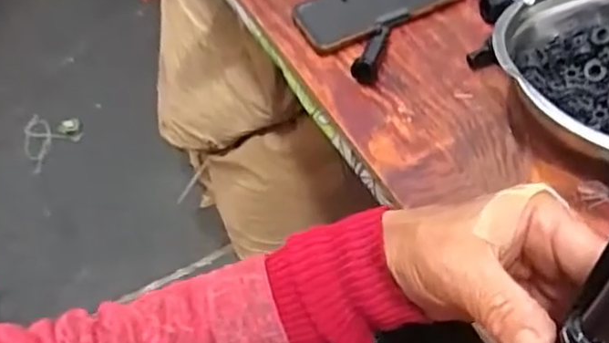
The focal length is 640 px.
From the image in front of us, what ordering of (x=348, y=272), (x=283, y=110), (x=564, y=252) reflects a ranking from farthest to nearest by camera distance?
1. (x=283, y=110)
2. (x=348, y=272)
3. (x=564, y=252)

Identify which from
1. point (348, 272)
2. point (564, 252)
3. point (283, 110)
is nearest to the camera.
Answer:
point (564, 252)

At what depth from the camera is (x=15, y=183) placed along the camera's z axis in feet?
6.079

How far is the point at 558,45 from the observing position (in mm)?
551

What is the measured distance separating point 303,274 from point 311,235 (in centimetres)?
2.0

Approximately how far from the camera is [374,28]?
0.629 m

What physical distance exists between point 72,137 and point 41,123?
140 mm

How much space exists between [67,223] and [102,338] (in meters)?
1.484

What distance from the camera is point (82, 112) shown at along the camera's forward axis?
6.496ft

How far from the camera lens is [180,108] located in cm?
122.9

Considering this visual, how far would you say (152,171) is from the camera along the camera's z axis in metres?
1.718

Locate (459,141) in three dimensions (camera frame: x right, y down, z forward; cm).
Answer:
(13.2, -2.5, 53.8)

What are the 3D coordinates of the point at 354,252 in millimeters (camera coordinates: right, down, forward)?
(25, 41, 316)

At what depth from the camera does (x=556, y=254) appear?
257 mm

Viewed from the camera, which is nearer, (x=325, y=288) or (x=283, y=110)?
(x=325, y=288)

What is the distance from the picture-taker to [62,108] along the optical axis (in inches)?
79.49

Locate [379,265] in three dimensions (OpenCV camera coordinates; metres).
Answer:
(0.037, 0.047, 0.310)

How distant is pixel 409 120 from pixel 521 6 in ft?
0.463

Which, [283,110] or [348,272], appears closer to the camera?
[348,272]

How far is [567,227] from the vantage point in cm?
25.5

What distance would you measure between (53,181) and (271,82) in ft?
3.382

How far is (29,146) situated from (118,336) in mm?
1678

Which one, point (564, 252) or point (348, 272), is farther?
point (348, 272)
